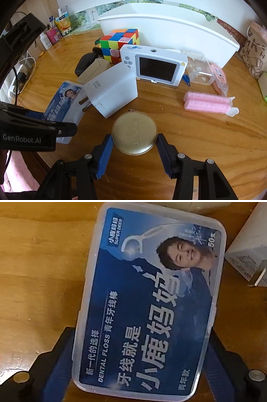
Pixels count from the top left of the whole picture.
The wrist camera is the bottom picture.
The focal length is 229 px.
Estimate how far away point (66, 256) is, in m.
0.123
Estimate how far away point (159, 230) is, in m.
0.096
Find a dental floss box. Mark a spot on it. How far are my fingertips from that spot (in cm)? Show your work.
Where the fingertips would meet: pixel (136, 332), depth ≈ 13.1 cm
Dental floss box: pixel (149, 299), depth ≈ 9.4 cm
Forward = object depth − fingertip depth = 9.4 − 13.1 = -3.7 cm
Right of the fingertips ≈ 0.6 cm
Down from the fingertips ≈ -2.4 cm
Total distance = √(forward² + right² + down²) = √((-3.7)² + 0.6² + (-2.4)²) = 4.5 cm
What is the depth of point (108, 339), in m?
0.093
